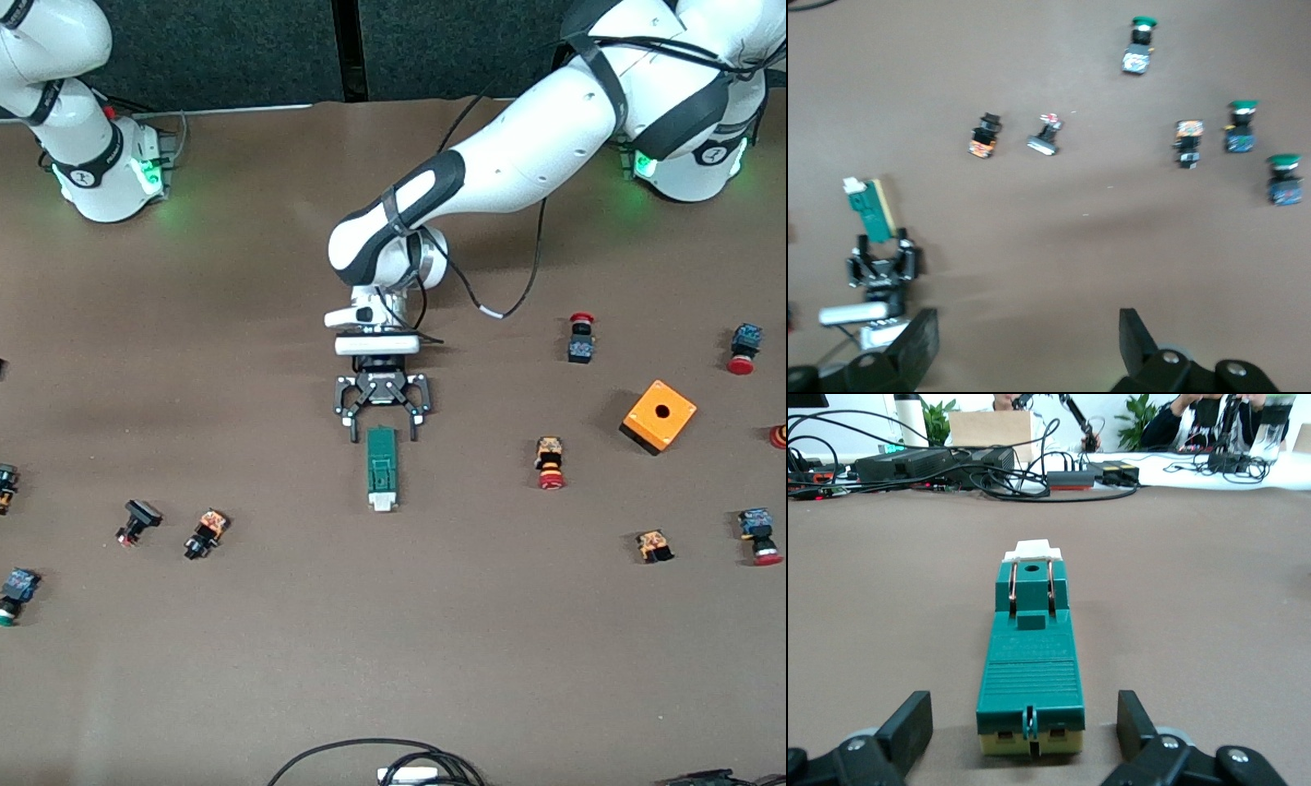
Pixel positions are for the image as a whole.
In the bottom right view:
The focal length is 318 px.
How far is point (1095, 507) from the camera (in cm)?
49.2
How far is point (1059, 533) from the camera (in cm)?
38.8
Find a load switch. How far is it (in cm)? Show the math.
Location: (1032, 655)
Edge pixels: (987, 647), (1075, 647)
Apparent size = 1075 - 987 = 88 px
Physical size ~ 4.3 cm
Depth = focal length * physical size / apparent size = 318 * 4.3 / 88 = 15.5 cm
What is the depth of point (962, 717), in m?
0.15
